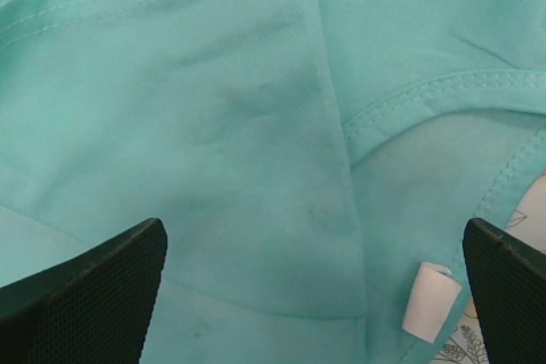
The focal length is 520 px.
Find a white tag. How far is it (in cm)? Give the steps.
Pixel: (431, 302)
Endpoints: (412, 334), (445, 268)
Apparent size = √((445 − 412)² + (334 − 268)²) = 74 px
Physical size ≈ 2.8 cm
Depth = focal length × physical size / apparent size = 520 × 2.8 / 74 = 19.7 cm
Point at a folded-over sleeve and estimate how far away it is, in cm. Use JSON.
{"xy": [160, 105], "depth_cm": 19.7}
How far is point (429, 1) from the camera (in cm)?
18.6
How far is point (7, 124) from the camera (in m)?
0.201
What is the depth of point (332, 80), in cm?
19.2
